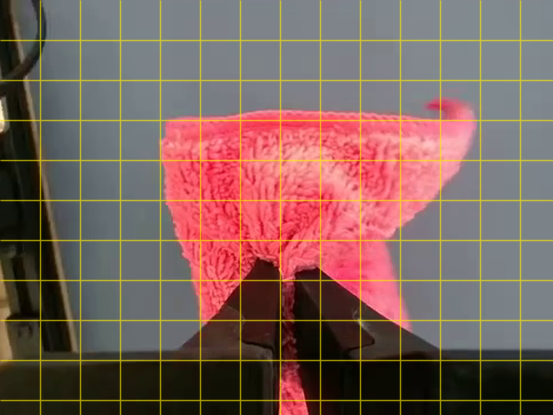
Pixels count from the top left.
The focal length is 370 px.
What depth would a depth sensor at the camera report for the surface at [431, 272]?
About 231 mm from the camera.
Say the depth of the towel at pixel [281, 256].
That's 99 mm.
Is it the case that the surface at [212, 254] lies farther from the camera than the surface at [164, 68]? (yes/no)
no
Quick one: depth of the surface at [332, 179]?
The depth is 102 mm.
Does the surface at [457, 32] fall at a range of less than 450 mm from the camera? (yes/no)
yes
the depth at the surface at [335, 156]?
Its depth is about 103 mm.
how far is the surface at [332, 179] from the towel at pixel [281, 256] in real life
Around 25 mm, point to point.
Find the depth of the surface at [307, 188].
Looks like 100 mm.
